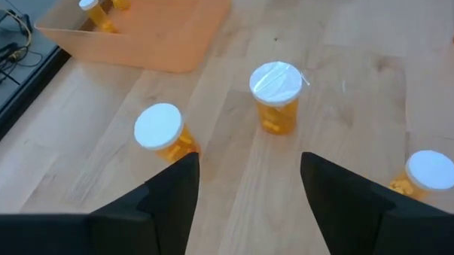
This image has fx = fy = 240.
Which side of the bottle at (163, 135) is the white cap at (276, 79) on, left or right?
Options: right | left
right
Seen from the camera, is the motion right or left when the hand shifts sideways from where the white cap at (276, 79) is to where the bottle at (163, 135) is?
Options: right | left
left
